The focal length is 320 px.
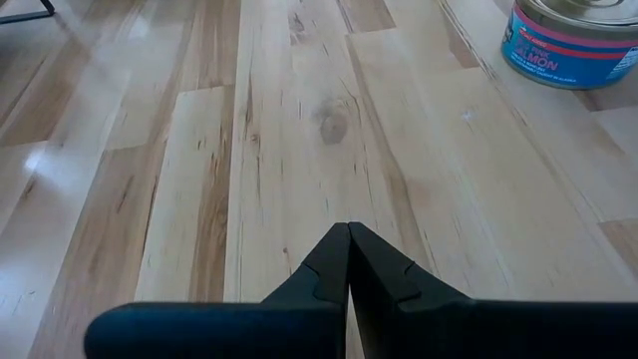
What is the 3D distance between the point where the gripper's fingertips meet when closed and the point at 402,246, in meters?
0.056

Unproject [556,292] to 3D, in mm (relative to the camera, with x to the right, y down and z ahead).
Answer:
(102, 48, 138)

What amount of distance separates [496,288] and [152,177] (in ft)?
0.640

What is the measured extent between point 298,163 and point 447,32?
0.549 ft

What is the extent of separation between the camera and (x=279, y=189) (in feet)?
0.596

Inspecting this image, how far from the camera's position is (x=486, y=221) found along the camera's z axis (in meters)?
0.160

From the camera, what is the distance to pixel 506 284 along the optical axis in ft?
0.466

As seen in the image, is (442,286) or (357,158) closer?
(442,286)

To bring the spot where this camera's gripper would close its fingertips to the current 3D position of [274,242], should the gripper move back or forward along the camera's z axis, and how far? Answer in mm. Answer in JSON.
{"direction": "forward", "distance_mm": 54}

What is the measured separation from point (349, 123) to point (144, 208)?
0.434 feet

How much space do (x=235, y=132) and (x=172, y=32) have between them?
0.503 feet

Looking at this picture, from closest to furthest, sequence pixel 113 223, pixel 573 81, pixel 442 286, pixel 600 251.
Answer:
pixel 442 286, pixel 600 251, pixel 113 223, pixel 573 81

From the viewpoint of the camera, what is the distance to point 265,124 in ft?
0.699

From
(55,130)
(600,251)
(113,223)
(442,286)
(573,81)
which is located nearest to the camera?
(442,286)

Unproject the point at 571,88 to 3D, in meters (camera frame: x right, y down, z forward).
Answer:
(0.160, -0.060, 0.204)

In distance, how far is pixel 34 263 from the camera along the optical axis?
16.9 cm

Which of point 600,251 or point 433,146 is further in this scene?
point 433,146

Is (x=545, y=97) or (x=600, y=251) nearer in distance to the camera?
(x=600, y=251)

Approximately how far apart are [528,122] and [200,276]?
205 millimetres

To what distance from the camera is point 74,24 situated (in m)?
0.318

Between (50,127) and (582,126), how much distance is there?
1.159 ft

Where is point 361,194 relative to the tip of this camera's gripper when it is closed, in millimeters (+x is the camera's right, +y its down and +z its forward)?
(12, -12, 66)

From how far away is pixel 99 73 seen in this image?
0.870 ft

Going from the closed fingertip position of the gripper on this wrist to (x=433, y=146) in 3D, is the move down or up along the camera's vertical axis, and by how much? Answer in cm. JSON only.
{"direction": "up", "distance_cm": 4.1}

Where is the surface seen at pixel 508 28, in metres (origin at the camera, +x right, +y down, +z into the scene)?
(0.127, -0.105, 0.217)

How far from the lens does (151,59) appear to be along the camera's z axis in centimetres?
27.0

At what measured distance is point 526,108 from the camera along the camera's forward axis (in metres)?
0.200
